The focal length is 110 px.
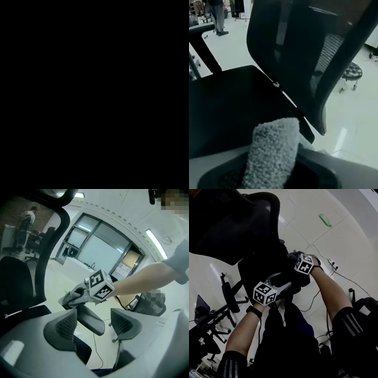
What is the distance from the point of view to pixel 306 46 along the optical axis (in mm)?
234

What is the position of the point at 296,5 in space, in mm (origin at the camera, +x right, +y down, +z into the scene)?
(35, -213, 223)

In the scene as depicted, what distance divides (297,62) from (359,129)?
0.960 m

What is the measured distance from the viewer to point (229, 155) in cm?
7.6

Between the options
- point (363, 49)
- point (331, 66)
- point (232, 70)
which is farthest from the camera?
point (363, 49)

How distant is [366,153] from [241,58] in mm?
1794

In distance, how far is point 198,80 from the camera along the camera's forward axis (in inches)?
18.10

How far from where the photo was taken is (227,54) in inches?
62.20

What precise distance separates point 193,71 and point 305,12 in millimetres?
1056

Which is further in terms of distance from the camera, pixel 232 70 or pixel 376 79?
pixel 376 79

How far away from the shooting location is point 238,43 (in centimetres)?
187.8

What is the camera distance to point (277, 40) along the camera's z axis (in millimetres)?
304

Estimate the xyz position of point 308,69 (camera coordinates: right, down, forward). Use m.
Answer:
(0.056, -0.057, 0.247)

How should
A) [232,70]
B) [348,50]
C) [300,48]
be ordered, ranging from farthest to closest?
[232,70] > [300,48] > [348,50]

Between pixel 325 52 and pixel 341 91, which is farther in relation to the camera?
pixel 341 91

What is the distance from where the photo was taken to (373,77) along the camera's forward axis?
142.4cm

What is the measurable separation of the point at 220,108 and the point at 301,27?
0.374 metres

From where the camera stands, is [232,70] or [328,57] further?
[232,70]

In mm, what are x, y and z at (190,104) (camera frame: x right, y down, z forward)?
(-375, 45, 368)

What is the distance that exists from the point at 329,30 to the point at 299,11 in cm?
9.7

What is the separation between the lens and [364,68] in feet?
5.119

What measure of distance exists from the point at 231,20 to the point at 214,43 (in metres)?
2.074

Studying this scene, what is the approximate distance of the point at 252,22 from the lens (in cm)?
38.6
